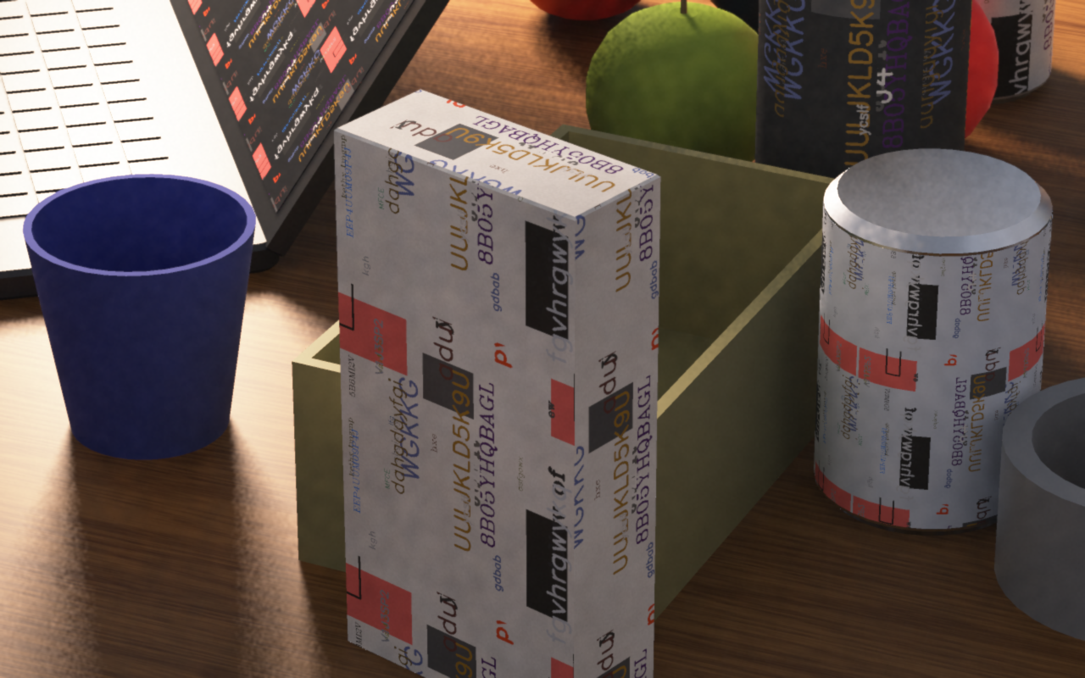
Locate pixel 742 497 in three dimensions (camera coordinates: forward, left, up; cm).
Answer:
(131.1, -6.6, -5.2)

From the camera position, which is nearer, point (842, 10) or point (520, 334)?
point (520, 334)

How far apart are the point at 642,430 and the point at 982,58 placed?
410mm

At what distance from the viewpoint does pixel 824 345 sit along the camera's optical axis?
4.264 ft

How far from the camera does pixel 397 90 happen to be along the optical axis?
5.324 feet

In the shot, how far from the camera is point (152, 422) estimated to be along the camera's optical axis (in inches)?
52.82

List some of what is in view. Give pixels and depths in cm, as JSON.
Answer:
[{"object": "box", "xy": [496, 396], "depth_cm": 115.9}, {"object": "can", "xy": [926, 335], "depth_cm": 126.7}]

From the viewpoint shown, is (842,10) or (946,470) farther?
(842,10)

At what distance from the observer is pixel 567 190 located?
1.13 meters

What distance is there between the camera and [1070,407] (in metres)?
1.29

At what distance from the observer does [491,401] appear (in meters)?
1.16

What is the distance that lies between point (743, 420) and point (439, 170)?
198mm

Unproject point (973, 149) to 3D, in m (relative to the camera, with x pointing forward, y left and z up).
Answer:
(1.572, -0.171, 0.075)

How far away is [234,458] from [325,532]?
81 mm

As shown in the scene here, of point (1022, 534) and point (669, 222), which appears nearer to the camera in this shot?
point (1022, 534)

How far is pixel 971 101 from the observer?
1530 millimetres

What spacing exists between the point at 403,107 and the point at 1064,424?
260 mm

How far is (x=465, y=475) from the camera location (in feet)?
3.88
